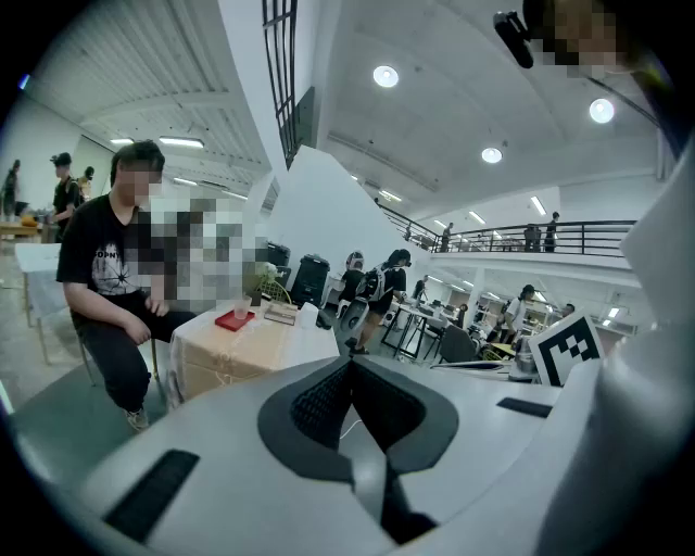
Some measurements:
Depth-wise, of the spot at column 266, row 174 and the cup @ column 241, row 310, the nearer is the cup @ column 241, row 310.
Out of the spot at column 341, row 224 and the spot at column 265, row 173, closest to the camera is the spot at column 265, row 173.
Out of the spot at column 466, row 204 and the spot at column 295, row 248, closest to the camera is the spot at column 295, row 248.
